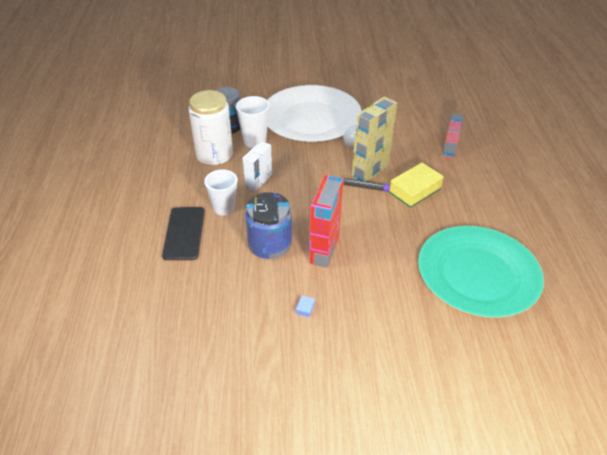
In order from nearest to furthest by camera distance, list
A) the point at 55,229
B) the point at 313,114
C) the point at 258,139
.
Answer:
the point at 55,229
the point at 258,139
the point at 313,114

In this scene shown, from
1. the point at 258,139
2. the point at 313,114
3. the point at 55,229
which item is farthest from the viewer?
the point at 313,114

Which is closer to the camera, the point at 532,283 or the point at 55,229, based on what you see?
the point at 532,283

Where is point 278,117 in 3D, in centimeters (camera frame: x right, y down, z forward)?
(-6.4, -28.2, 147.4)

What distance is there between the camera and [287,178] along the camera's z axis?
4.312ft

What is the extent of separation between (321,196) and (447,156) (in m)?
0.464

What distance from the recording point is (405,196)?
1239 mm

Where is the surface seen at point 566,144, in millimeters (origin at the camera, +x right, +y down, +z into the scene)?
(631, -199, 1407)

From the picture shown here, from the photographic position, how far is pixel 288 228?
3.615 feet

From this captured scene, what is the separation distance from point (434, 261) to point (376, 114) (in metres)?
0.325

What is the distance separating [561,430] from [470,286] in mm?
289

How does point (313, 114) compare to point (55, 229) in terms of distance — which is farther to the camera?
point (313, 114)

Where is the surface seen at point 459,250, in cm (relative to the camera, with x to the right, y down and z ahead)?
(30.8, 4.5, 115.2)

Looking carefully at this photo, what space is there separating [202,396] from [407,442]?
12.89 inches

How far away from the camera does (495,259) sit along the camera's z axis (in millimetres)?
1135

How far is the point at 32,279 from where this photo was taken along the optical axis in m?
1.093

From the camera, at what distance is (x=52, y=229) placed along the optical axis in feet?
3.906

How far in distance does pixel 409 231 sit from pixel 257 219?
0.331 metres

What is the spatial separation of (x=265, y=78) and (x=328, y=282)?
76.2cm

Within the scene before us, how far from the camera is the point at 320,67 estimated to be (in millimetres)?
1672

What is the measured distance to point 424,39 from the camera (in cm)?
179.3

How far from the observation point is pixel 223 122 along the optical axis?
1.276m
